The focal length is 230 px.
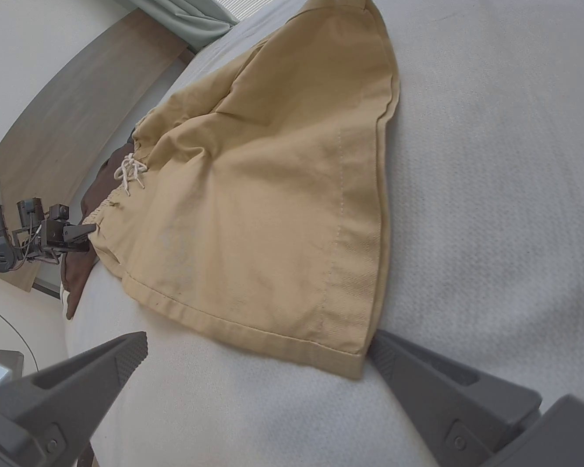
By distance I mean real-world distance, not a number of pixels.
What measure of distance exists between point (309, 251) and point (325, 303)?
26 millimetres

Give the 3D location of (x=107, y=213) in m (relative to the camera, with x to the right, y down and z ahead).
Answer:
(-0.306, -0.031, 0.302)

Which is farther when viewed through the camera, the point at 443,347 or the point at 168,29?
the point at 168,29

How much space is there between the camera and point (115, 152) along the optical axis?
0.47 meters

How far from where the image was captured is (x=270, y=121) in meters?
0.17

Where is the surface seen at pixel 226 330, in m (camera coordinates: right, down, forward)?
(-0.033, 0.052, 0.113)

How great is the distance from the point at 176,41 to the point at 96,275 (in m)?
1.36

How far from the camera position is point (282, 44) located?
0.13m

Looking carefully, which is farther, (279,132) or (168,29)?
(168,29)

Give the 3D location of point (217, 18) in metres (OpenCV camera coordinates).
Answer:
(-0.336, -1.107, 0.835)

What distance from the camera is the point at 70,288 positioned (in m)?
0.38

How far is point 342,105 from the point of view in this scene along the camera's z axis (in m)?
0.14

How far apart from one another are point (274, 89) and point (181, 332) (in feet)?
0.63

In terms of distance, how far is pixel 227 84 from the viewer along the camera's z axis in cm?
18.0

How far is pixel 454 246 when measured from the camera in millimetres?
75

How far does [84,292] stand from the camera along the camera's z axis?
31.6 cm

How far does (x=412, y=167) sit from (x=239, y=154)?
135 millimetres

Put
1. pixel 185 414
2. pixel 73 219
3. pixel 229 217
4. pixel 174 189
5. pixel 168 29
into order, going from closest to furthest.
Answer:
pixel 185 414 < pixel 229 217 < pixel 174 189 < pixel 73 219 < pixel 168 29

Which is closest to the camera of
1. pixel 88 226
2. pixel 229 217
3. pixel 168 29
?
pixel 229 217

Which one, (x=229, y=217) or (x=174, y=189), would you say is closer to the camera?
(x=229, y=217)

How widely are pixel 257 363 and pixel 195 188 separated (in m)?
0.15

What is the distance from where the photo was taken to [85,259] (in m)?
0.34

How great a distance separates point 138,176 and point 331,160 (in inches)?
13.48
